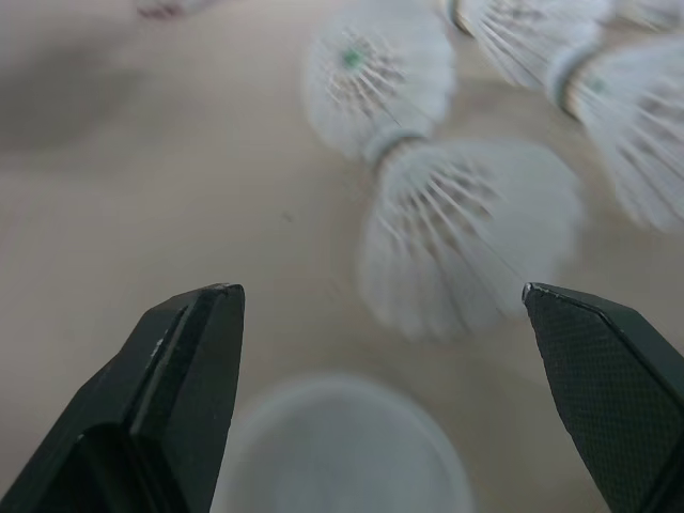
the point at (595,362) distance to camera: 2.9 in
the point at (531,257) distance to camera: 5.0 in
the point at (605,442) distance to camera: 2.8 in
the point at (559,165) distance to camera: 5.7 in
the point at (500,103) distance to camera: 6.7 in
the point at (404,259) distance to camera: 5.4 in
